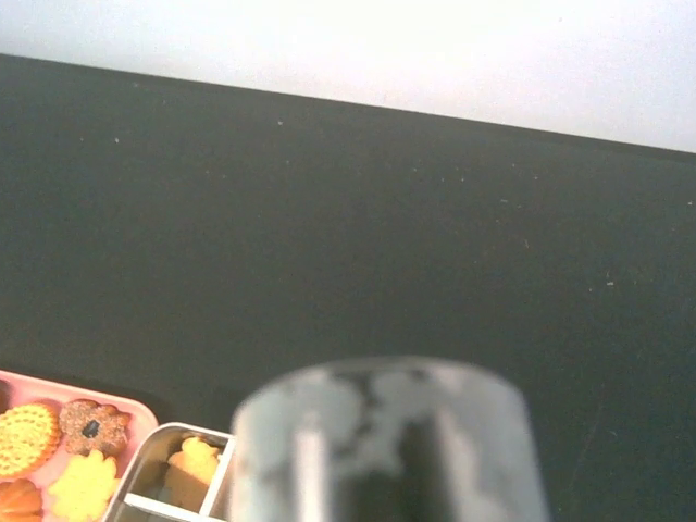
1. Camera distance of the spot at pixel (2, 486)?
about 30.7 cm
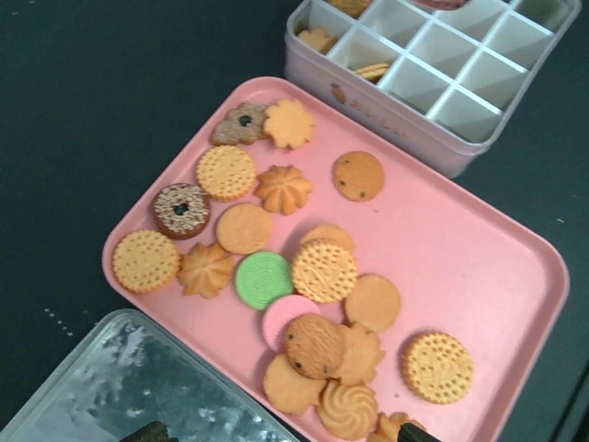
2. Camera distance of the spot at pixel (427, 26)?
about 32.2 cm
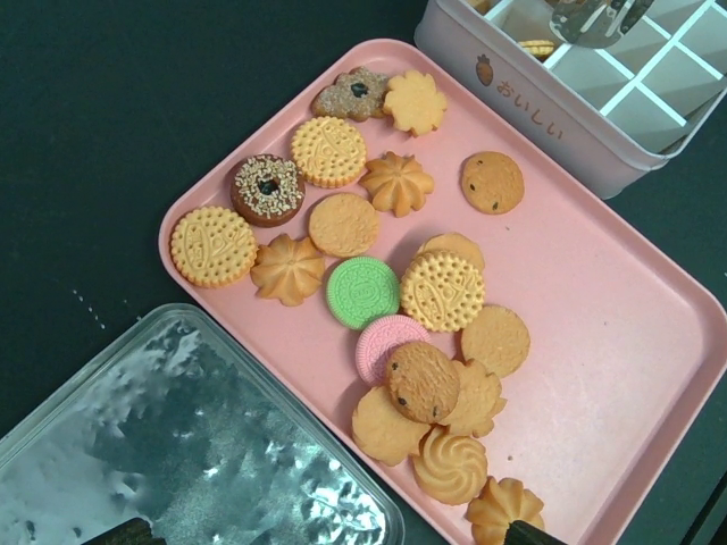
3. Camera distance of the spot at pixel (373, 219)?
about 30.1 cm
